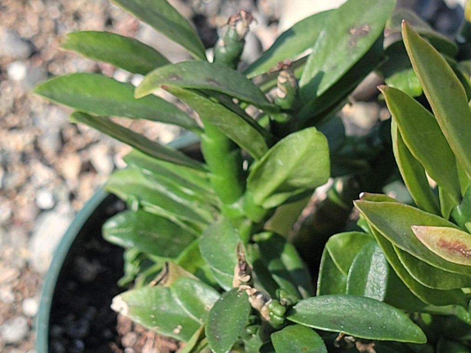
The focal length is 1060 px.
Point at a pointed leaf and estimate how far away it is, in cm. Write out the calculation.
Position in the image: (110, 99)
Opposite edges: (37, 84), (197, 124)
Apparent span = sqrt((197 - 37)**2 + (124 - 84)**2) = 165 px
True span ~ 4.5 cm
Depth = focal length * true span / apparent span = 1060 * 4.5 / 165 = 28.9 cm
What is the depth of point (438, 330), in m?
0.297
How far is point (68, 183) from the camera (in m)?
0.432
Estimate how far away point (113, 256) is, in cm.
36.6
